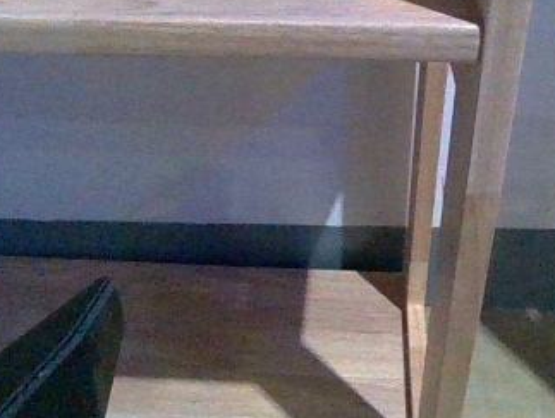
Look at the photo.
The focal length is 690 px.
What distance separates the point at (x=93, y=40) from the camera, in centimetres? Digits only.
30.4
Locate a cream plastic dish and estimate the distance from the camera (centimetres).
Cream plastic dish not found.
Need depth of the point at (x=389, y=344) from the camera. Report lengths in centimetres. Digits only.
65.1
